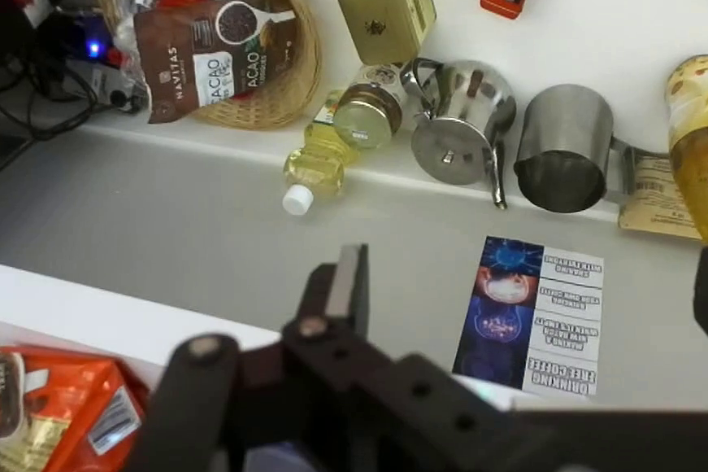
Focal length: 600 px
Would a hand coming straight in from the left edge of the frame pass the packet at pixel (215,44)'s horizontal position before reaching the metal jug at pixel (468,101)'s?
Yes
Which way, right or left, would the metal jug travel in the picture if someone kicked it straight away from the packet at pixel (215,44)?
Right
